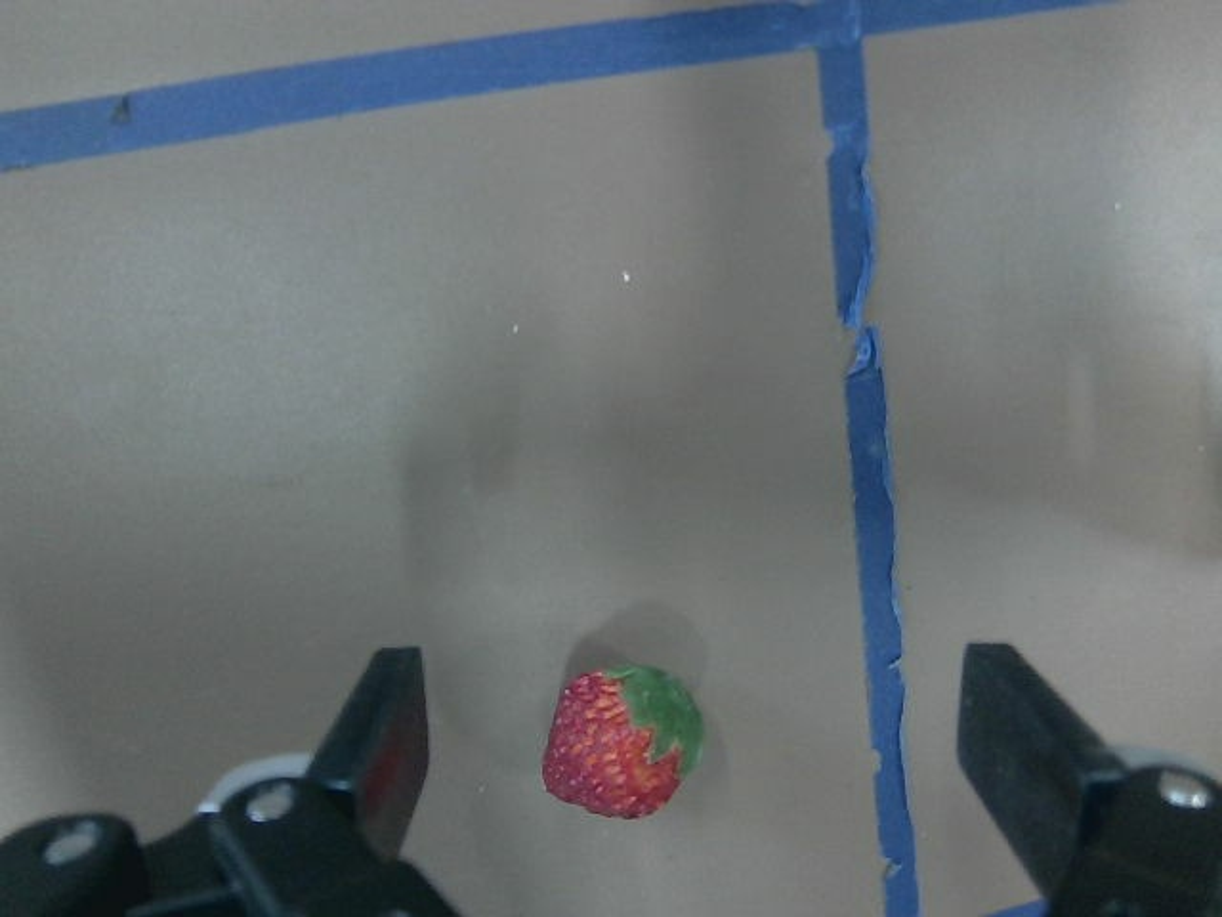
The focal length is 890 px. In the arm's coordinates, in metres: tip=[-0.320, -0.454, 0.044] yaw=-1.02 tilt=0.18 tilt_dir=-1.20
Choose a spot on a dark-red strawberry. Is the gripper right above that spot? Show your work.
Dark-red strawberry: pixel (625, 736)
Where the gripper would land: (644, 578)
Offset right in the picture ≈ -0.009 m
Offset up in the picture ≈ -0.025 m
Picture right, in the arm's axes = (cos(yaw), sin(yaw)) = (cos(-1.02), sin(-1.02)) = (0.523, -0.852)
Picture up, in the arm's axes = (-sin(yaw), cos(yaw)) = (0.852, 0.523)
Move = offset right × picture right + offset up × picture up = -0.009 × (0.523, -0.852) + (-0.025) × (0.852, 0.523) = (-0.026, -0.005) m
New position = tip + move = (-0.320, -0.454) + (-0.026, -0.005) = (-0.346, -0.459) m
Length of the move = √((-0.026)² + (-0.005)²) = 0.026 m
Lined up (within 0.02 m)? 0.026 ≥ 0.02, so no
